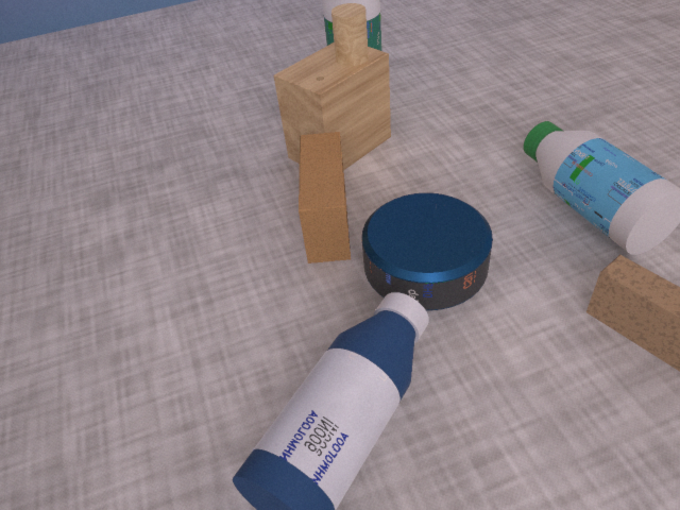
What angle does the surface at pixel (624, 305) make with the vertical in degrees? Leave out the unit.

0

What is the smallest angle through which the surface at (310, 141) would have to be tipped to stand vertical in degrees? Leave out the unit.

90

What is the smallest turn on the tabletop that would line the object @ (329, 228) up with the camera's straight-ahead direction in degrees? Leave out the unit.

2

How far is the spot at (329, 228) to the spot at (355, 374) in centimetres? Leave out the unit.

12.8

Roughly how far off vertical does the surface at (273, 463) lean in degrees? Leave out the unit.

82

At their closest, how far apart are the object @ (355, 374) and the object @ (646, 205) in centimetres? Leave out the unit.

14.5

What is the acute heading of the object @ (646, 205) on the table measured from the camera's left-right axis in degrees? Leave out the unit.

65

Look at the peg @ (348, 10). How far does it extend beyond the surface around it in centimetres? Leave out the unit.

3.9

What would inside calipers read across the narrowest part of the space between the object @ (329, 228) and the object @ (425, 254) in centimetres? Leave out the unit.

1.0

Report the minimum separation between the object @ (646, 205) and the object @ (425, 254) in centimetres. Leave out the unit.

6.9

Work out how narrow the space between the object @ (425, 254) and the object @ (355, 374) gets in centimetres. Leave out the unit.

1.6

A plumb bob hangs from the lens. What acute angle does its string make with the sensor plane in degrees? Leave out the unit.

45

